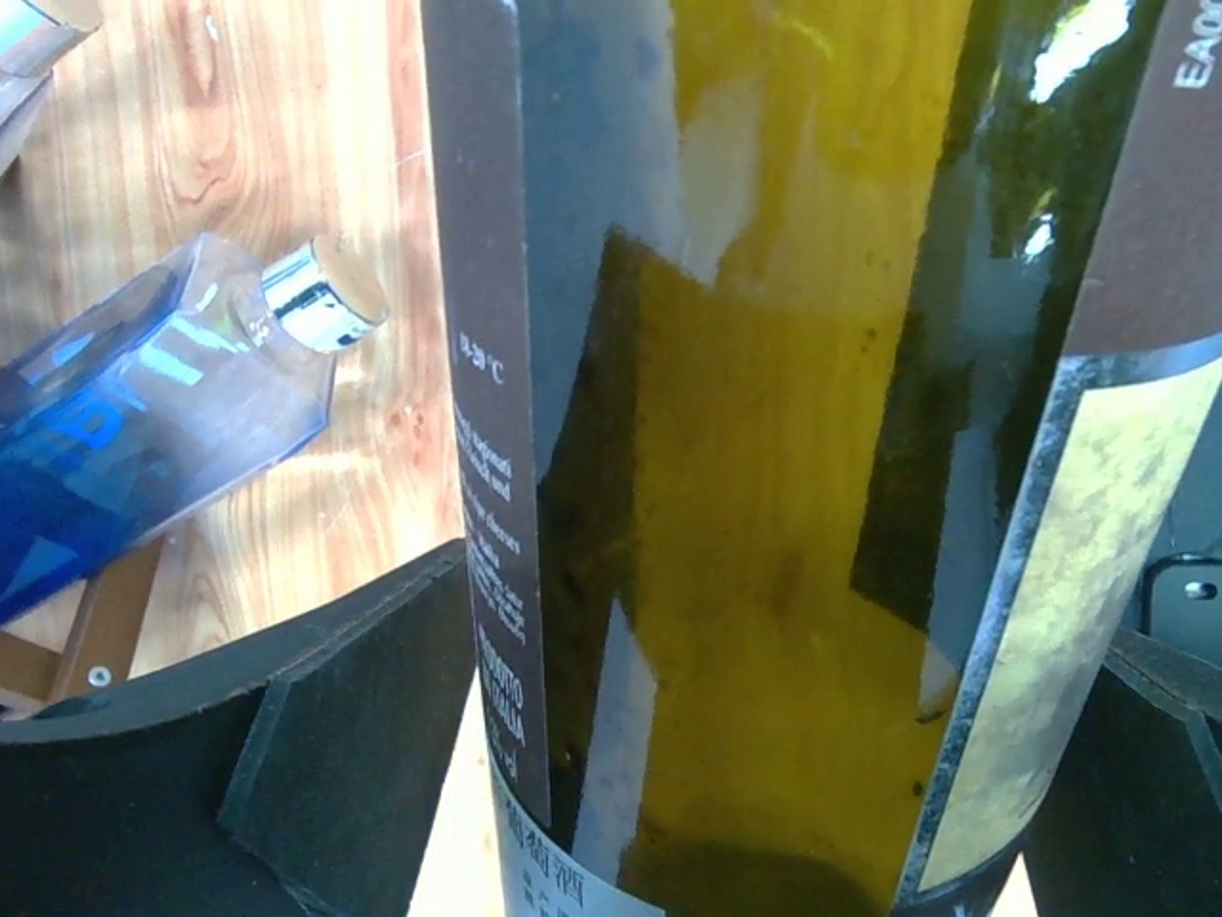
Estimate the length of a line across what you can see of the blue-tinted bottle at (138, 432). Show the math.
Actual size ≈ 7.3 cm
Edge pixels: (67, 325), (192, 512)
Apparent size = √((192 − 67)² + (512 − 325)²) = 225 px
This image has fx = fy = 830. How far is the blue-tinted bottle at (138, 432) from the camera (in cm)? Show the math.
Distance = focal length × actual size / apparent size = 830 × 7.3 / 225 = 26.9 cm
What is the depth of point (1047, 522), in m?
0.062
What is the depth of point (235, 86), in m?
0.341
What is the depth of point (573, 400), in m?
0.061
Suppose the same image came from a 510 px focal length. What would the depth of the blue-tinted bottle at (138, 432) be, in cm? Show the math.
Distance = focal length × actual size / apparent size = 510 × 7.3 / 225 = 16.5 cm
